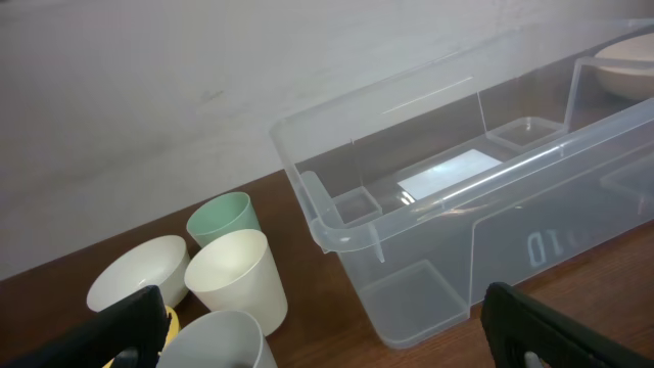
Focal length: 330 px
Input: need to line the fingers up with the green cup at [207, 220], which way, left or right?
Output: left
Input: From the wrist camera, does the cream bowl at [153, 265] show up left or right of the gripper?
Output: left
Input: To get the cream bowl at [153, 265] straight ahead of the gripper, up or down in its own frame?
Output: down
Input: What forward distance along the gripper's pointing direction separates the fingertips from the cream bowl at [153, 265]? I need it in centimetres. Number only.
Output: 27.7
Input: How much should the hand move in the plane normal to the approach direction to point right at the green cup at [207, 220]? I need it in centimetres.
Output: left: 14.4 and down: 14.0
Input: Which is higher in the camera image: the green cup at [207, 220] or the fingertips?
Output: the green cup at [207, 220]
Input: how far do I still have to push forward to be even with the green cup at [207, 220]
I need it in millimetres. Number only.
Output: 266
